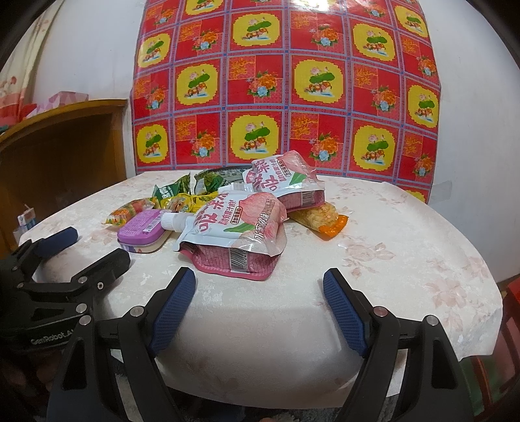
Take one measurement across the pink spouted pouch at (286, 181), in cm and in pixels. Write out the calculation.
Real size ≈ 7.1 cm
Endpoints: (245, 189), (316, 176)
Size in the image = √((316 − 245)² + (189 − 176)²) = 72 px
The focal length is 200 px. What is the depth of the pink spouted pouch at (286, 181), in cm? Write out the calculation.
Distance = focal length × real size ÷ size in the image = 200 × 7.1 ÷ 72 = 19.7 cm
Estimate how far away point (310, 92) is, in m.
0.380
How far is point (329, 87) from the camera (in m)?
0.367
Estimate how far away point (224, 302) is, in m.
0.109
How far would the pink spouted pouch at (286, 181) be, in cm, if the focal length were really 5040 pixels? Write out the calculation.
Distance = focal length × real size ÷ size in the image = 5040 × 7.1 ÷ 72 = 497.0 cm
